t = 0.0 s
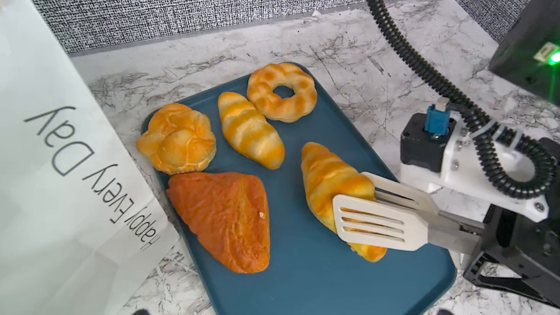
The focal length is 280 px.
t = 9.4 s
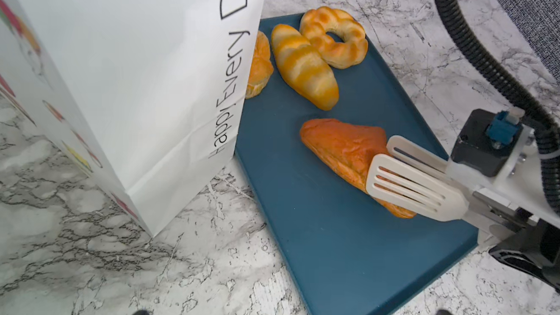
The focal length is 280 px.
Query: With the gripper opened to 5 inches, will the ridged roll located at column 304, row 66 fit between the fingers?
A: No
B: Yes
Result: B: Yes
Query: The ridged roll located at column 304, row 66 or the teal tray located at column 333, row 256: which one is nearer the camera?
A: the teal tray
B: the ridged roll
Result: A: the teal tray
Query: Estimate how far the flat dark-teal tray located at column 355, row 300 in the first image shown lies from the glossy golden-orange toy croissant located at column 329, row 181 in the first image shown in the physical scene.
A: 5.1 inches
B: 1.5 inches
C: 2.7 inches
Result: A: 5.1 inches
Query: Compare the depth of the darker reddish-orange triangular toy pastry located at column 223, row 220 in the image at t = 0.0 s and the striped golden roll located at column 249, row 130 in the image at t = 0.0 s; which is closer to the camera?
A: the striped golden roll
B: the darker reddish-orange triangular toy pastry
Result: B: the darker reddish-orange triangular toy pastry
